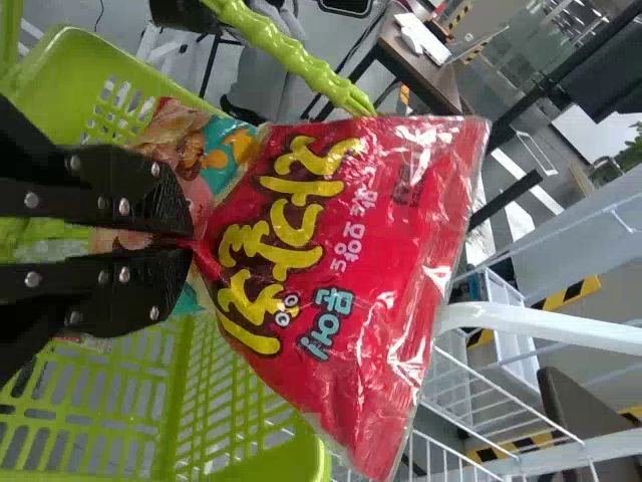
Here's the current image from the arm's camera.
The camera is separated from the point at <468, 289> by 2.48 m.
The point at <565, 334> is at a depth of 0.29 m.
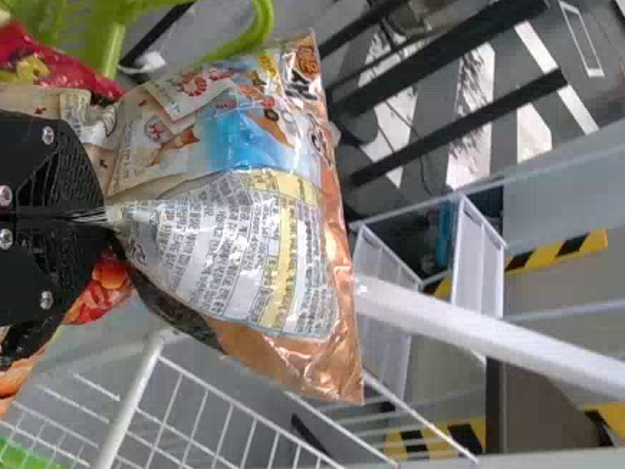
The camera is separated from the point at <339, 118> by 2.30 m.
The point at <446, 114> is at a depth of 3.21 m.
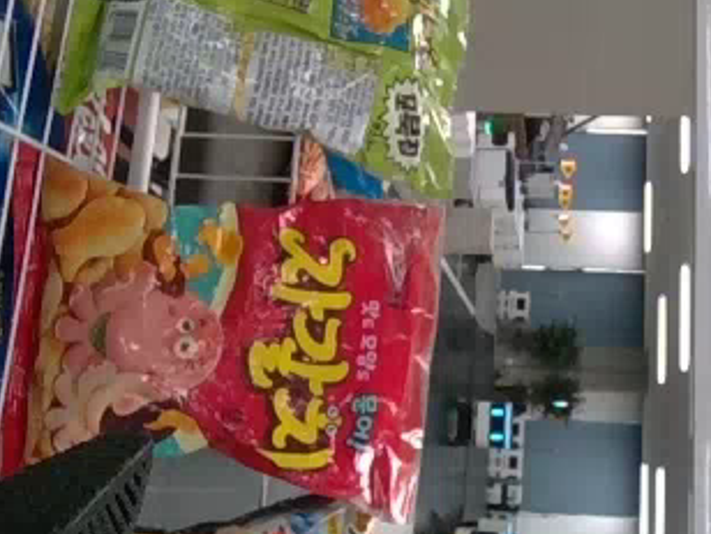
The camera is separated from the point at <340, 49> by 0.52 m.
The point at <105, 156> is at a depth of 0.57 m.
